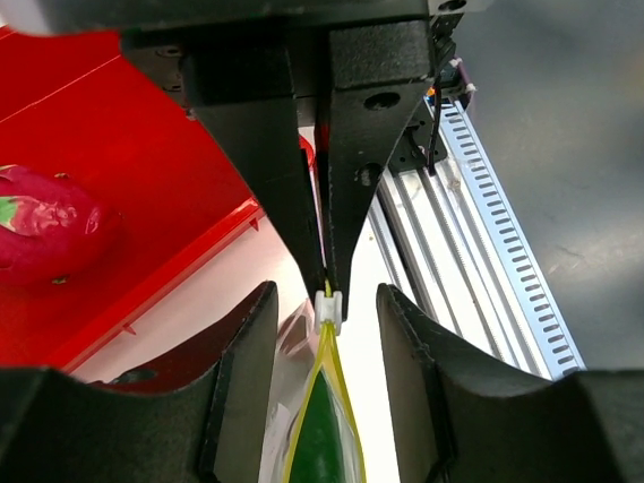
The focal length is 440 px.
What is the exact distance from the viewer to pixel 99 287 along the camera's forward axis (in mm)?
408

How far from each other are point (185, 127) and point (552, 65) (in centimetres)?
47.1

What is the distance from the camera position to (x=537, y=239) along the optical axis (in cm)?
47.2

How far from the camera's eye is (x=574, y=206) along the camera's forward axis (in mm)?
491

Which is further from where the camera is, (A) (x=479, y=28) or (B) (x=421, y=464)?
(A) (x=479, y=28)

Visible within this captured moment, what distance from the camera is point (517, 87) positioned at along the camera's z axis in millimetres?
544

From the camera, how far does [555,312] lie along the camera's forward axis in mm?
444

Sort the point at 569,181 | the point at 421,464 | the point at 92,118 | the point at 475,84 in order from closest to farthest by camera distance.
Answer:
the point at 421,464 < the point at 92,118 < the point at 569,181 < the point at 475,84

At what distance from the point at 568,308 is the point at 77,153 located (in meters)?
0.529

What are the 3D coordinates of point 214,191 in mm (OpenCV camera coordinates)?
(-109, -51, 452)

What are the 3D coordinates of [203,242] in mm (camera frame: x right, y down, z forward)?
(-94, 1, 355)

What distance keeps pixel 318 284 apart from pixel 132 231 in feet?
1.078

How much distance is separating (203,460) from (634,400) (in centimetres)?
5.8

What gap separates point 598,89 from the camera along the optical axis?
0.557 meters

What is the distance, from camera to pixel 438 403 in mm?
72

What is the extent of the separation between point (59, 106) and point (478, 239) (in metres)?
0.464

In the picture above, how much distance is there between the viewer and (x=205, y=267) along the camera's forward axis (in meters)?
0.427

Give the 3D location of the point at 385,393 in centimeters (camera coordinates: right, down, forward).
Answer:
(5.8, 13.9, 40.3)

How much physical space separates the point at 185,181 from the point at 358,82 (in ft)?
1.298

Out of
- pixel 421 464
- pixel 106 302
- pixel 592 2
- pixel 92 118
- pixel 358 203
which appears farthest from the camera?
pixel 592 2

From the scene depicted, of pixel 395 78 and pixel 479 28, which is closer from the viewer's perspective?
pixel 395 78

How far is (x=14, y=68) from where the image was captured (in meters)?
0.428

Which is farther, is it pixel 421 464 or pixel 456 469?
pixel 421 464
